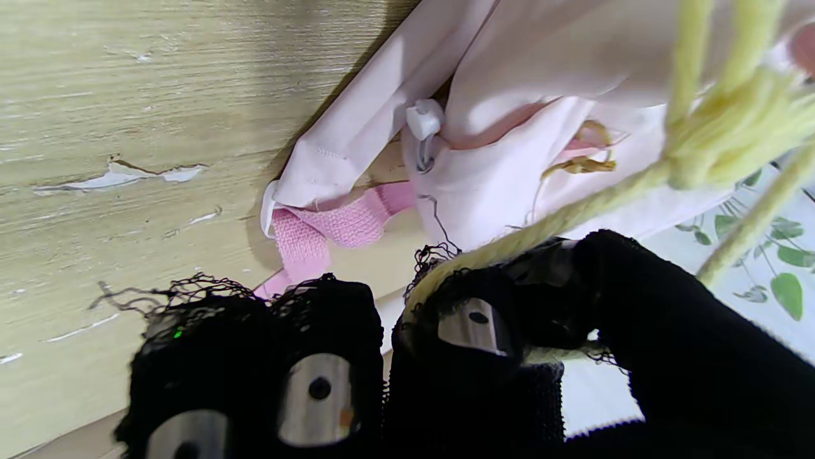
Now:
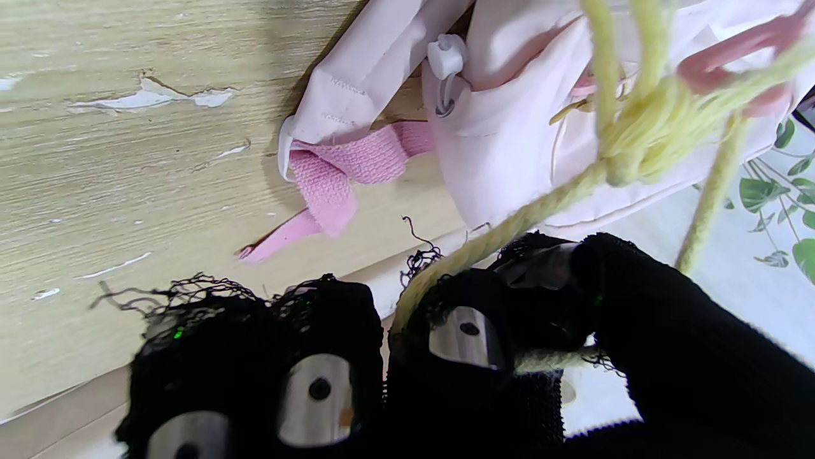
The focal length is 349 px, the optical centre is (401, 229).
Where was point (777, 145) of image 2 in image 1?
[747, 183]
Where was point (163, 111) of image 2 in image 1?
[131, 189]
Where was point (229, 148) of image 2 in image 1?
[200, 216]
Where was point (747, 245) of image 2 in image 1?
[726, 281]
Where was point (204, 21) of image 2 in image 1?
[172, 112]
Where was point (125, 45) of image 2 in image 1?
[92, 135]
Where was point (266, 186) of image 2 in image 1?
[239, 246]
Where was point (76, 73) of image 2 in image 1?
[43, 161]
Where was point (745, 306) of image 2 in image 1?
hidden
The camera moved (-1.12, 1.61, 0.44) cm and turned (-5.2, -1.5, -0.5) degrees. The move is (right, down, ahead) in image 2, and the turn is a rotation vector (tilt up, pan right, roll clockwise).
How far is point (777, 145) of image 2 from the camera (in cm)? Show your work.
Same point in image 1: (747, 183)
Lens distortion: too large to triangulate
Estimated depth ~ 79.7 cm
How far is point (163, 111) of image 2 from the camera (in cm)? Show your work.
Same point in image 1: (131, 189)
Lens distortion: small
With the camera's turn undone = (131, 189) rotated by (5.2, 1.5, 0.5) degrees = (142, 155)
Parallax in y = 155 - 111 = 44 px
Pixels from centre = 155 - 229 = -74 px
Depth = (focal length * move down - pixels from centre * move ahead) / parallax = (349 * 1.61 - (-74) * 0.44) / 44 = (561.89 - (-32.56)) / 44 = 594.45 / 44 = 13.5 cm
